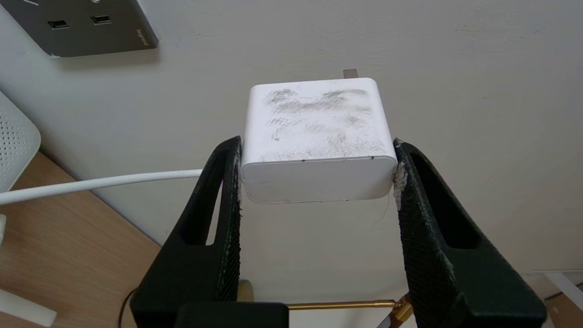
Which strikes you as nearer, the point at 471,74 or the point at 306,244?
the point at 471,74

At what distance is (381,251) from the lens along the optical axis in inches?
21.66

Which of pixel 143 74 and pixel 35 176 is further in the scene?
pixel 35 176

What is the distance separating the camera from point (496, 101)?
10.33 inches

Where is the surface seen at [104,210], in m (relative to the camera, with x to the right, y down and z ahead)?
(-0.256, 0.063, 0.441)

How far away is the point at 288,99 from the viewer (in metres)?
0.135

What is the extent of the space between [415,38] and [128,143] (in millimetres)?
262

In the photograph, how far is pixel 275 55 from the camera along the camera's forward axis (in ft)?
0.732

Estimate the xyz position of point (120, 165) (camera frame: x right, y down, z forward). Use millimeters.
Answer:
(-180, 2, 340)

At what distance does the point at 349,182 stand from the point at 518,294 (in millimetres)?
64

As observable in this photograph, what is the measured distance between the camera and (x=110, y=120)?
279 millimetres

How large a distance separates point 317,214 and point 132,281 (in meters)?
0.297

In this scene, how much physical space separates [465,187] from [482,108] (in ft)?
0.471

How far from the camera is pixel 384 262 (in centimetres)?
59.0

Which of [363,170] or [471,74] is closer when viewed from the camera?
[363,170]

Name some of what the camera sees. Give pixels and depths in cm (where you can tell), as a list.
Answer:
- thin white cord [89, 186]
- adapter [316, 139]: 12.1 cm

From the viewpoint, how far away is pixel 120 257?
1.521 feet

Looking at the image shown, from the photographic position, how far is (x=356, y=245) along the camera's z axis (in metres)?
0.533
